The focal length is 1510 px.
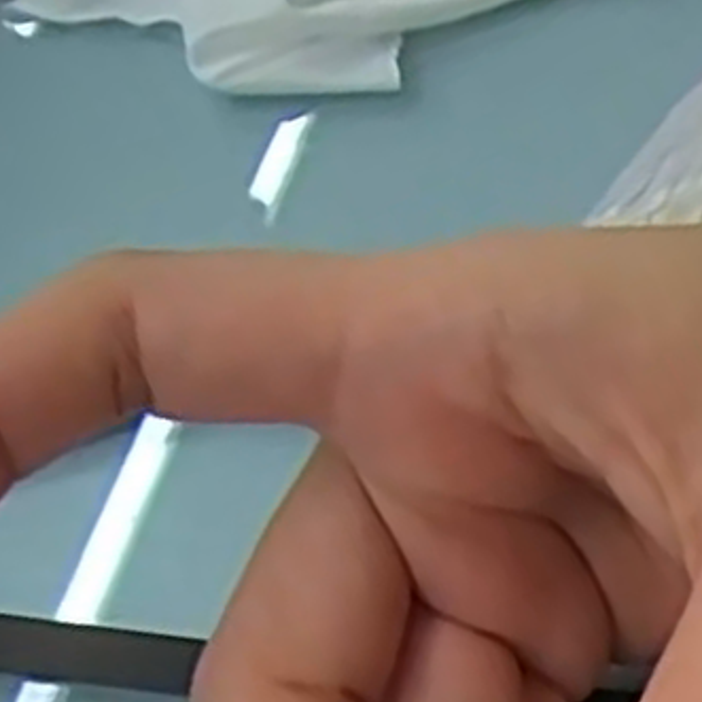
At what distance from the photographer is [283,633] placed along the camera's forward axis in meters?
0.171

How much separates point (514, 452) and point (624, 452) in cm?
1.3

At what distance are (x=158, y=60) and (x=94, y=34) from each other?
0.061ft

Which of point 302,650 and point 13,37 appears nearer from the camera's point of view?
point 302,650

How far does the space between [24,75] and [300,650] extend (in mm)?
290

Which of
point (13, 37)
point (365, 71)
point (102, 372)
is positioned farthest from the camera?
point (13, 37)

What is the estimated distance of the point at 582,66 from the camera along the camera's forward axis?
0.398 metres

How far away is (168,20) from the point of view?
412 millimetres

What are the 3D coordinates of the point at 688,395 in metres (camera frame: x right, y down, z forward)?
(0.036, 0.005, 0.162)

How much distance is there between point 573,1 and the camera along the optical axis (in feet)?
1.357

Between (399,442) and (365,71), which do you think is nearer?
(399,442)

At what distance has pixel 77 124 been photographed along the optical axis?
1.425 ft

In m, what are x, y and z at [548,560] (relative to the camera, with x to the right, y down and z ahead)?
(0.025, 0.026, 0.186)

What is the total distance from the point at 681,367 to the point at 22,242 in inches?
12.78

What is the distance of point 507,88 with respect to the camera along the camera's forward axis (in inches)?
15.14

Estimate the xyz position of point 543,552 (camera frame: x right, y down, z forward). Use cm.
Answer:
(2.4, 2.5, 18.5)

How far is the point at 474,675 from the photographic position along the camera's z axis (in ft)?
0.594

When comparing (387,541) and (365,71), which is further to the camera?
(365,71)

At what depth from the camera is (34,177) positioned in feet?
1.459

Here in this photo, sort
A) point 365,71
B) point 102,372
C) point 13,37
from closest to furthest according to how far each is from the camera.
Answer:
point 102,372 → point 365,71 → point 13,37

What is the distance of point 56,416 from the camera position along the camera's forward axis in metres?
0.168
